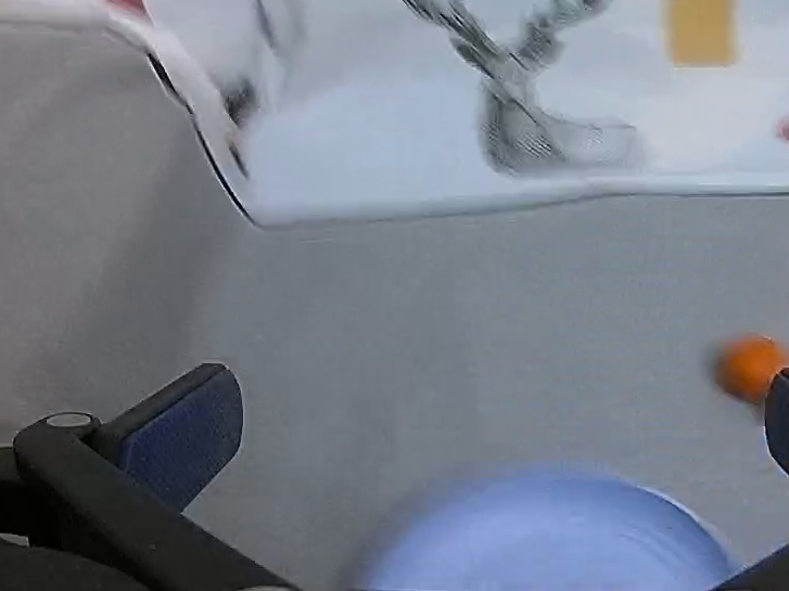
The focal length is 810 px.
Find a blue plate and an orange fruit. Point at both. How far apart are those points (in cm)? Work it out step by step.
Blue plate: pixel (535, 528), depth ~ 38.2 cm
Orange fruit: pixel (747, 367), depth ~ 45.2 cm
Difference across the image ~ 14.3 cm
Depth difference = 45.2 - 38.2 = 7.0 cm
Total distance = sqrt(difference across the image**2 + depth difference**2) = sqrt(14.3**2 + 7.0**2) = 15.9 cm
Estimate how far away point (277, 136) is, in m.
0.562
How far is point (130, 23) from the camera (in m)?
0.413
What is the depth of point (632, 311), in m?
0.498
